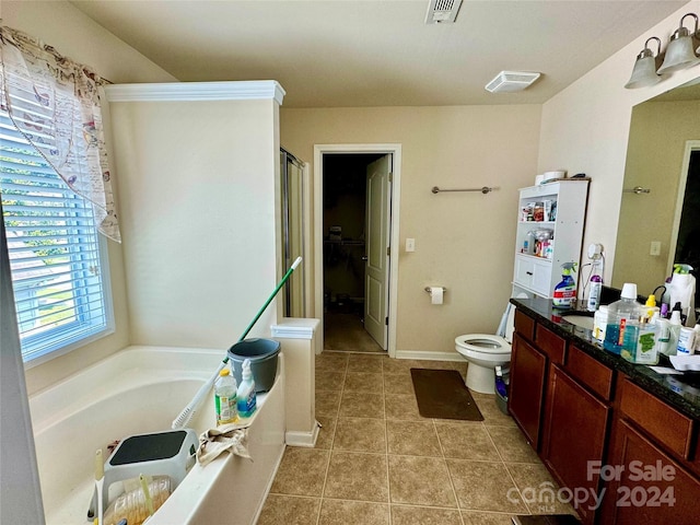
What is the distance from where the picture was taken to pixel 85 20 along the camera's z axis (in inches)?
64.6

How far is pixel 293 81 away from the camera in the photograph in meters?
2.38

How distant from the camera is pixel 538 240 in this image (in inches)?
97.3

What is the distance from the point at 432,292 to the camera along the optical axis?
9.73 feet

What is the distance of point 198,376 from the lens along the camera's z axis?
1881 mm

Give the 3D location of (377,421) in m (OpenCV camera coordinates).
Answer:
(0.19, 1.10, 2.18)

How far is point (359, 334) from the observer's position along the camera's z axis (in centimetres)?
381

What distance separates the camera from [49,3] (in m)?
1.46

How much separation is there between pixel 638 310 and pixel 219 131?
2243 mm

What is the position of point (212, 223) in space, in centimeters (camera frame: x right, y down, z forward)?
(-82, -23, 189)

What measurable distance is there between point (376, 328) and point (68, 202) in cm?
275

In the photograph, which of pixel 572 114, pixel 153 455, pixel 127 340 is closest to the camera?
pixel 153 455

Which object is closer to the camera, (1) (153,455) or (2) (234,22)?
(1) (153,455)

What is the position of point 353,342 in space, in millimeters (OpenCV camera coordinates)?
(43, 899, 3535)

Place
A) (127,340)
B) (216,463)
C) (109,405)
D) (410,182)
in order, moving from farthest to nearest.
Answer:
1. (410,182)
2. (127,340)
3. (109,405)
4. (216,463)

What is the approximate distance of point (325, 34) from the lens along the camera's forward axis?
5.82ft

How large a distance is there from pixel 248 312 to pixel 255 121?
3.65ft

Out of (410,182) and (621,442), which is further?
(410,182)

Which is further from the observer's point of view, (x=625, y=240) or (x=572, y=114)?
(x=572, y=114)

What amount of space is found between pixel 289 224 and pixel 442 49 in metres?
1.54

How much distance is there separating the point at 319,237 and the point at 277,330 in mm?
1398

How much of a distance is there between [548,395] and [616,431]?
0.44m

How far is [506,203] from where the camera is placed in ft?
9.50
